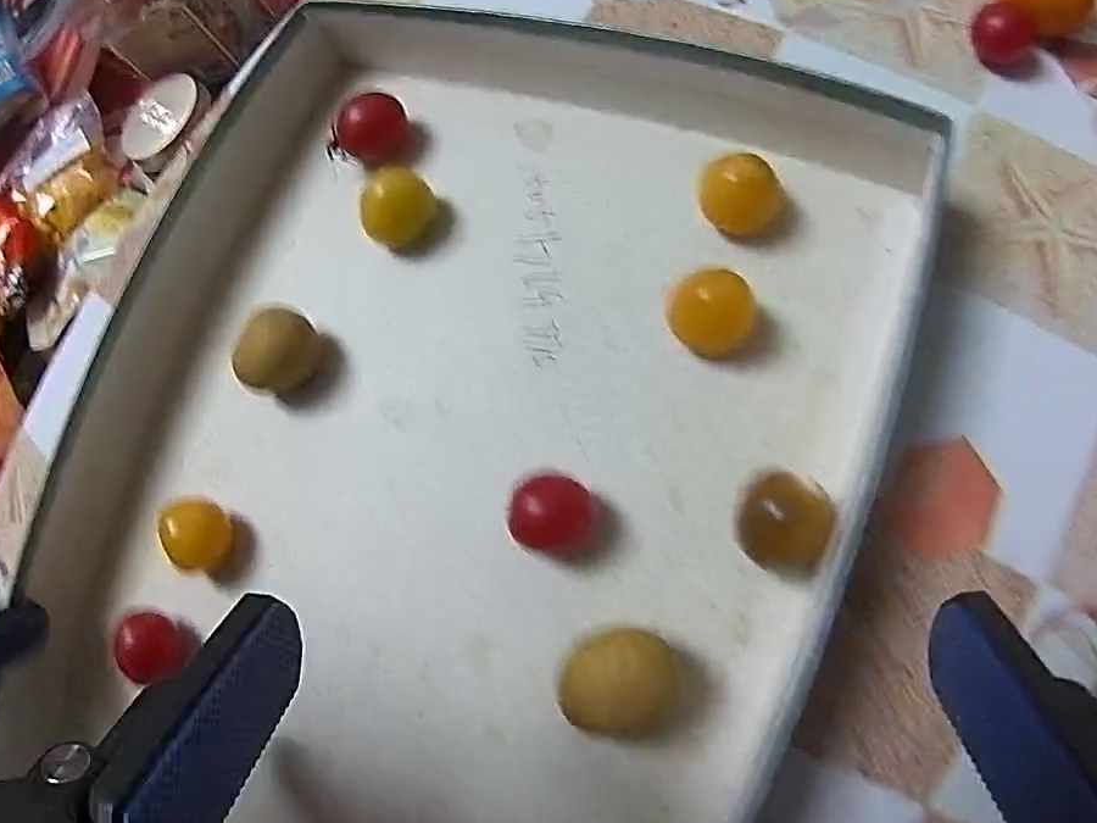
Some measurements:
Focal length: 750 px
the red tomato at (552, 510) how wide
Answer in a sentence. The real-world width of the red tomato at (552, 510) is close to 2.0cm.
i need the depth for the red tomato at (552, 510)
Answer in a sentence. Judging by eye, the red tomato at (552, 510) is 16.9cm from the camera.
